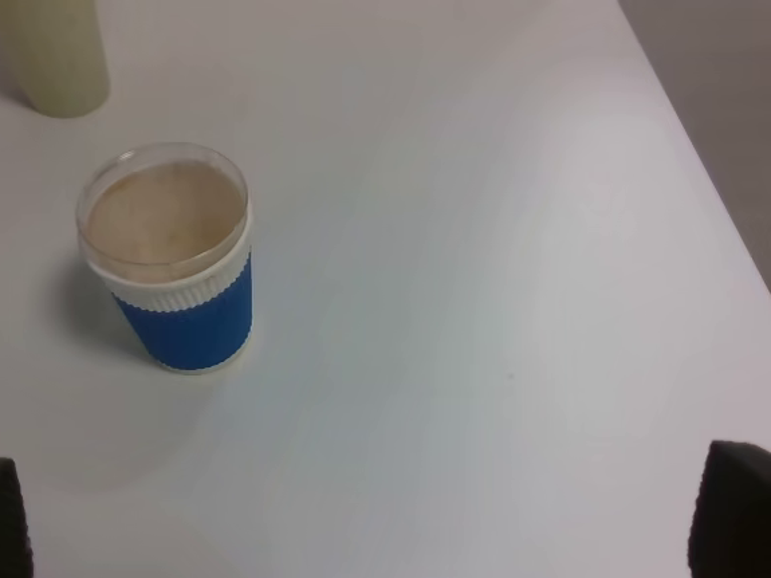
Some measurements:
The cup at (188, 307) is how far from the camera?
0.344 m
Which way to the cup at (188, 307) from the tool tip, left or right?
left
